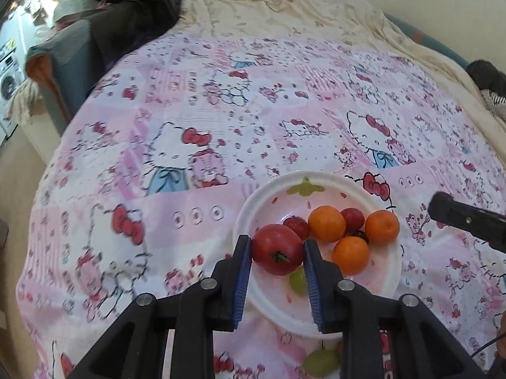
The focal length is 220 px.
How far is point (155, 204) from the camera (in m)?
0.211
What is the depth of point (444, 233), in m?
0.264
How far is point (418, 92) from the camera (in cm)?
53.7
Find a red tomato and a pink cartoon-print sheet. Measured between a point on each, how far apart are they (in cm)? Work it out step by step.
Red tomato: at (275, 246), depth ≈ 10.8 cm
Pink cartoon-print sheet: at (148, 180), depth ≈ 22.3 cm
Gap in the image plane ≈ 15.5 cm
Depth gap = 22.3 - 10.8 = 11.5 cm
Distance = sqrt(gap in the image plane^2 + depth gap^2) = sqrt(15.5^2 + 11.5^2) = 19.3 cm
